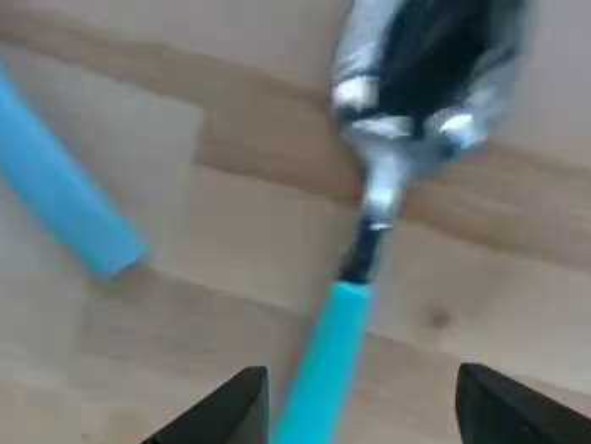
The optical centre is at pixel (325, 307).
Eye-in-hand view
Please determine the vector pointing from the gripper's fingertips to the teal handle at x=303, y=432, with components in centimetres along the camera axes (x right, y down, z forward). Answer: (-1.6, 1.8, 4.3)
